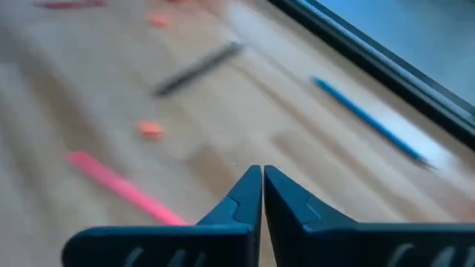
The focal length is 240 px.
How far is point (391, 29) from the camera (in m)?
0.387
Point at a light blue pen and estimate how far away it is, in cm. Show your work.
Pixel: (399, 144)
Edge pixels: (313, 77), (428, 165)
Apparent size = sqrt((428 - 313)**2 + (165 - 77)**2) = 145 px
Actual size ~ 17.4 cm
Distance = focal length * actual size / apparent size = 240 * 17.4 / 145 = 28.8 cm
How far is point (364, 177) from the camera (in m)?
0.266
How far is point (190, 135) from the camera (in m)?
0.274
